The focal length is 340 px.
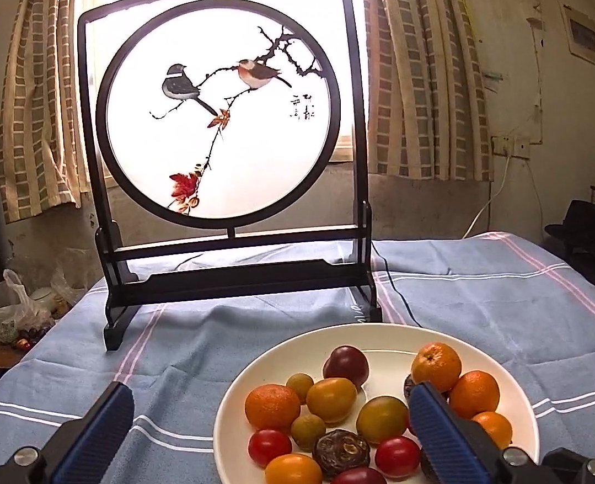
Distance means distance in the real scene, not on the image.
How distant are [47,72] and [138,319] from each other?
39.46 inches

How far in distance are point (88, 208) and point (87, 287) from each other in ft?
0.987

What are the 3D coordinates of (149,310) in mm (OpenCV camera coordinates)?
(-218, 97, 458)

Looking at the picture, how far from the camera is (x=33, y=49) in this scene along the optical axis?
2.507 feet

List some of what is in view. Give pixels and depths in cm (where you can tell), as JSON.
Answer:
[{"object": "cable", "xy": [389, 275]}, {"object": "blue striped cloth", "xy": [187, 381], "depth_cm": 30.6}, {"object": "dark-framed round screen", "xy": [220, 127], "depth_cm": 38.7}]

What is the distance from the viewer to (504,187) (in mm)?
1094

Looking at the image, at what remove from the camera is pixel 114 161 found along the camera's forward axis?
36.4 cm

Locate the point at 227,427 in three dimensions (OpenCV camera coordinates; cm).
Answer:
(-5.1, 13.7, 22.0)

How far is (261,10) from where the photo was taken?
13.82 inches

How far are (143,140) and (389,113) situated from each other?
779mm

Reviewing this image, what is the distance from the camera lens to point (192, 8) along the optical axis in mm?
330

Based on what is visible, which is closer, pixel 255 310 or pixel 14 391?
pixel 14 391

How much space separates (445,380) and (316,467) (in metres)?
0.123

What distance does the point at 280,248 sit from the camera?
2.123 feet

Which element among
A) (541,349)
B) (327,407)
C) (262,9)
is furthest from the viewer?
(262,9)

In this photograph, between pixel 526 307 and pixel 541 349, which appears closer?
pixel 541 349

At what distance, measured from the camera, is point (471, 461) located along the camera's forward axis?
0.063 m

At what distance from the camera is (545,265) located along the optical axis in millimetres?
523
